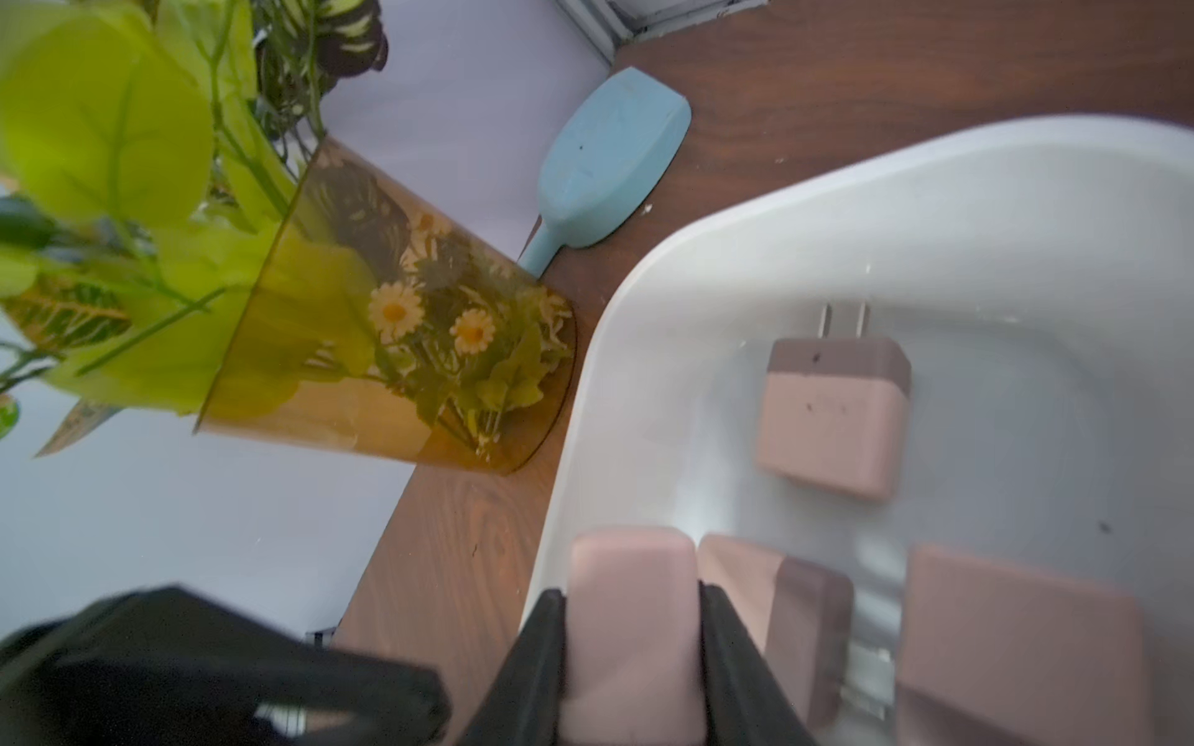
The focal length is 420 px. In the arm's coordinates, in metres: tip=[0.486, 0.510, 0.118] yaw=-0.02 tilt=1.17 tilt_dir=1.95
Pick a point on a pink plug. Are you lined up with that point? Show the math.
Pink plug: pixel (630, 679)
Where the gripper would land if it went straight down: (617, 613)
Error right in the picture ≈ 0.009 m
Error up in the picture ≈ -0.011 m
Picture right, in the arm's axes = (cos(yaw), sin(yaw)) = (cos(-0.02), sin(-0.02)) = (1.000, -0.020)
Picture up, in the arm's axes = (-sin(yaw), cos(yaw)) = (0.020, 1.000)
Move = error right · picture right + error up · picture up = 0.009 · (1.000, -0.020) + (-0.011) · (0.020, 1.000) = (0.009, -0.011) m
Target = tip + move = (0.486, 0.510) + (0.009, -0.011) = (0.495, 0.499) m
Distance to move = √(0.009² + (-0.011)²) = 0.014 m
Lined up (within 0.02 m)? 0.014 < 0.02, so yes
